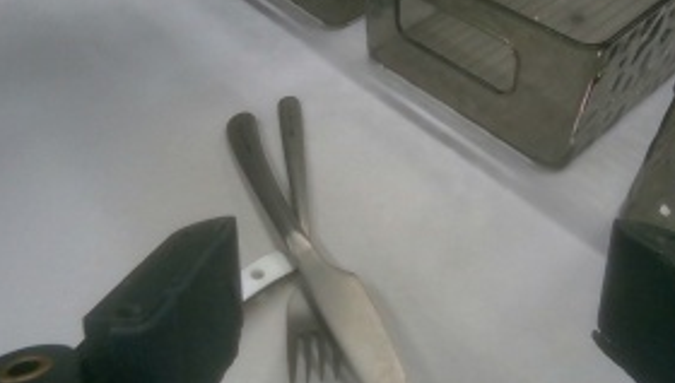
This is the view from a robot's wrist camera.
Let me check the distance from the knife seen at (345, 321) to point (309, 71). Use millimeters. 188
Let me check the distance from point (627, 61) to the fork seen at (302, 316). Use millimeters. 189
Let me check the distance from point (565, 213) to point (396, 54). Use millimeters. 138
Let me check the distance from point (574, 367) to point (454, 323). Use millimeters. 51
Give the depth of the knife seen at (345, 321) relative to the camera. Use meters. 0.208
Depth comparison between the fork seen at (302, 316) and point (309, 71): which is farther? point (309, 71)
